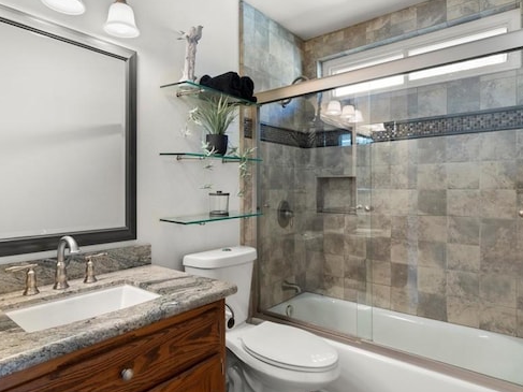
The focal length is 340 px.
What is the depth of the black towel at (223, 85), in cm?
194.3
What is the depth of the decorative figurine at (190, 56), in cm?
178.4
